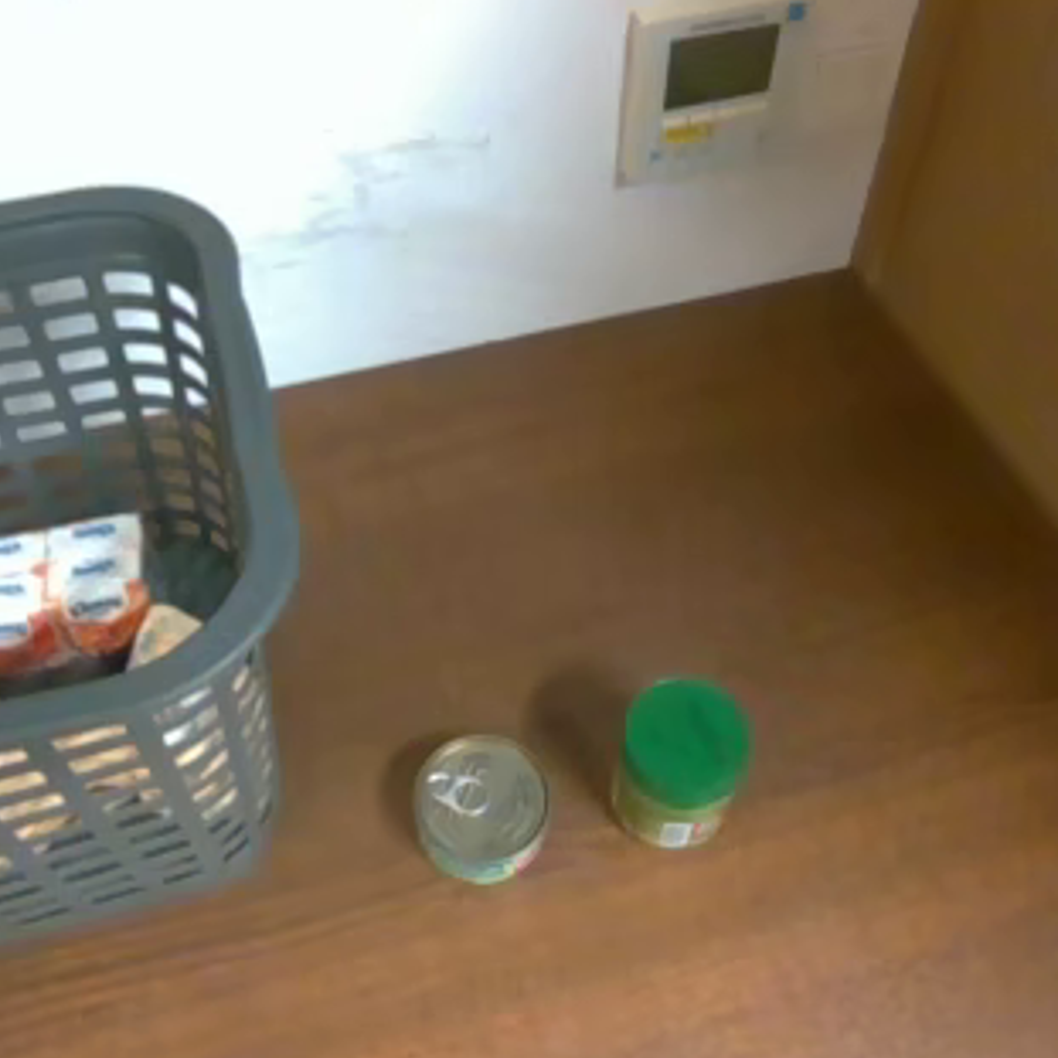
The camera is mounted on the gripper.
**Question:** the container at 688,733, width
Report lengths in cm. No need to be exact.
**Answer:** 6

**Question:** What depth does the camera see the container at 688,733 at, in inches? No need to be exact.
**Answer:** 23

